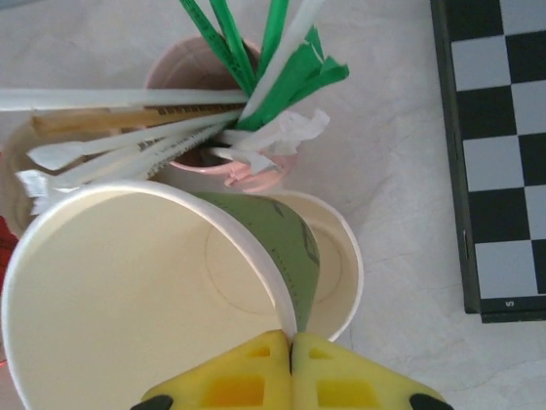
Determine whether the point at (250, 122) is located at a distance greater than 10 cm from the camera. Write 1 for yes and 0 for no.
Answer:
1
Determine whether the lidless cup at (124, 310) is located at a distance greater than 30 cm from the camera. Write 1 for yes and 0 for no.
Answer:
0
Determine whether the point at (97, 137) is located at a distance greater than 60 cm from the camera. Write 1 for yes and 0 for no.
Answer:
0
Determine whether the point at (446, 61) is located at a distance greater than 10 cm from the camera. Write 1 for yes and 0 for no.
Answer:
1
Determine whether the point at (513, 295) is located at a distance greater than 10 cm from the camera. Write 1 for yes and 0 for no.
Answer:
1
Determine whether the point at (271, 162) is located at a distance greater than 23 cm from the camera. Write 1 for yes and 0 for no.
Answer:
0
